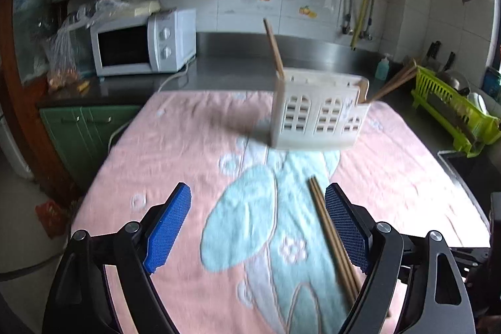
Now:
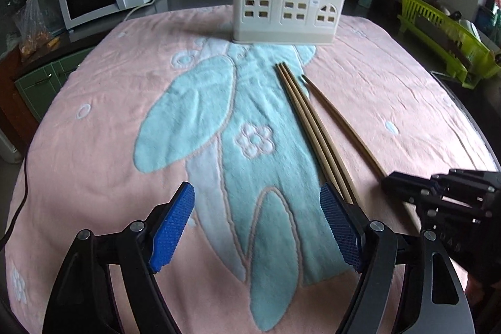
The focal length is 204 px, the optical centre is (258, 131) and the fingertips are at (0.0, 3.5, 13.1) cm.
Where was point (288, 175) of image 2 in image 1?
[315, 274]
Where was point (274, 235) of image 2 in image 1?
[304, 312]
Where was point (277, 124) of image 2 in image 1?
[309, 237]
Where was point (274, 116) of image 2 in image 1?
[307, 230]
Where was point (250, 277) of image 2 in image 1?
out of view
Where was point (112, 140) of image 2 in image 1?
[178, 240]
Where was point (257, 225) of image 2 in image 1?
[294, 307]
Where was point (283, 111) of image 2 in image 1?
[314, 225]
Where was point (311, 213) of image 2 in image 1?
[329, 298]
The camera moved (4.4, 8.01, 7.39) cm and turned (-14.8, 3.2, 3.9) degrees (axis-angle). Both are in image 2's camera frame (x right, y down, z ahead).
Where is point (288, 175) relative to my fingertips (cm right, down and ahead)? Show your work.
Same point in image 1: (315, 274)
Lens distortion: too large to triangulate
Estimated depth ≈ 17.1 cm
Right of the camera = (x − centre x) × depth / focal length = (288 − 258) × 17.1 / 204 = 2.5 cm
Down from the camera = (y − centre y) × depth / focal length = (175 − 131) × 17.1 / 204 = 3.7 cm
From the fingertips = (right, down, depth) − fingertips = (2.5, 3.7, 17.1) − (0.0, 3.5, 13.1) = (2.5, 0.2, 4.0) cm
Would closing now pinch that exact spot? no
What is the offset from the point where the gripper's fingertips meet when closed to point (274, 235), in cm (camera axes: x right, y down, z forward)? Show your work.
Same point in image 1: (304, 312)
Lens distortion: too large to triangulate
Estimated depth ≈ 13.8 cm
Right of the camera ≈ 1.2 cm
Down from the camera ≈ 7.7 cm
From the fingertips = (right, down, depth) − fingertips = (1.2, 7.7, 13.8) − (0.0, 3.5, 13.1) = (1.2, 4.2, 0.7) cm
Would closing now pinch that exact spot? no
